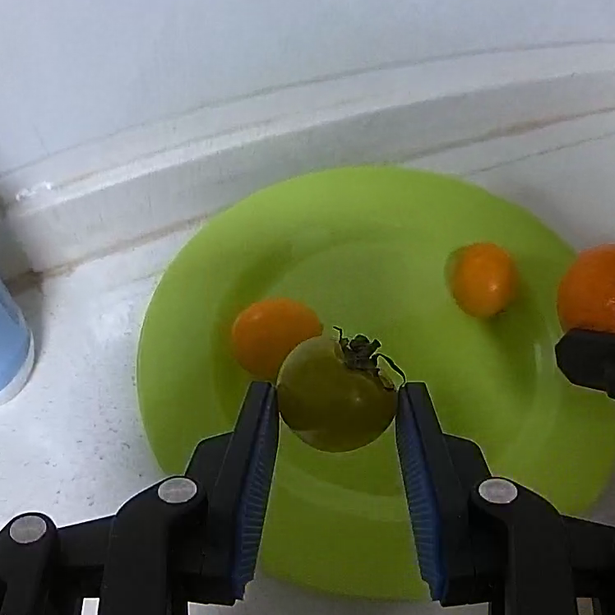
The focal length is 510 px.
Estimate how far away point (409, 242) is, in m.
0.27
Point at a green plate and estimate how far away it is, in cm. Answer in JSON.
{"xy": [358, 242], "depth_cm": 26.8}
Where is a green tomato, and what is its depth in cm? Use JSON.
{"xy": [335, 394], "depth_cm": 11.2}
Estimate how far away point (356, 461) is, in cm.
19.3
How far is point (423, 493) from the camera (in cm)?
8.2
